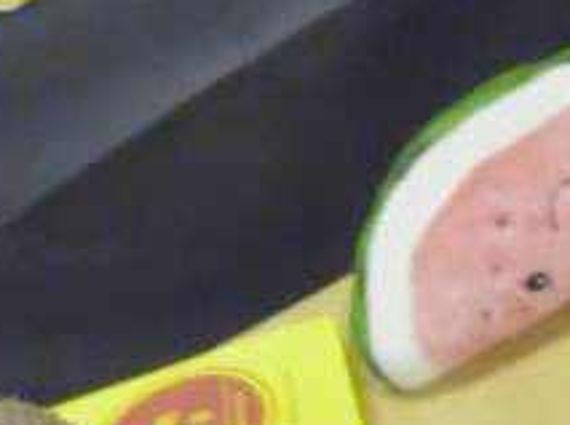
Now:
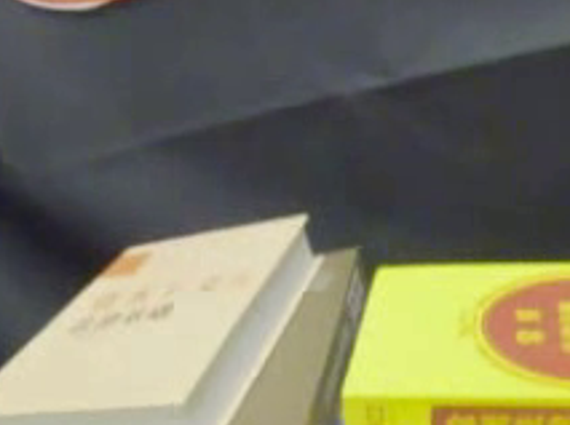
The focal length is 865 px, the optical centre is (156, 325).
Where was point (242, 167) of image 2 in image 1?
out of view
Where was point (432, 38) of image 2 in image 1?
[21, 170]
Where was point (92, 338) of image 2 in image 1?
out of view
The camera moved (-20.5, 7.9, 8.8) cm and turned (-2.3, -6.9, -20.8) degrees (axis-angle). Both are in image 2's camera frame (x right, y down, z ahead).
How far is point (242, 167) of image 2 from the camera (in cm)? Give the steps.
In image 1: out of view, so can't triangulate
Depth by eye ≈ 81.8 cm
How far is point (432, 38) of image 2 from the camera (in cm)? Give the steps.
In image 1: (21, 170)
Lens distortion: too large to triangulate
Depth by eye ≈ 70.5 cm
